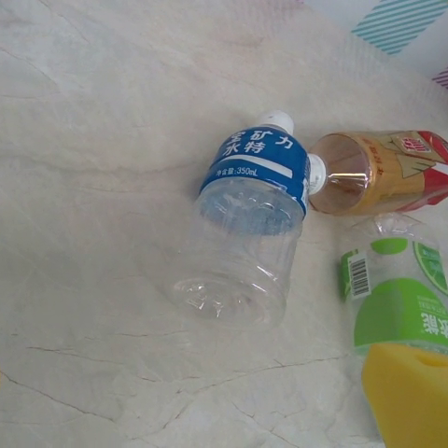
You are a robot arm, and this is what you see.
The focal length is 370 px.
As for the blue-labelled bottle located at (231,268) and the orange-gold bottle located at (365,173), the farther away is the orange-gold bottle.
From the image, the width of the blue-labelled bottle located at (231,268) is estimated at 6.4 centimetres.
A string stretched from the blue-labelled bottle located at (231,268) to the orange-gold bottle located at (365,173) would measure 14.9 centimetres.
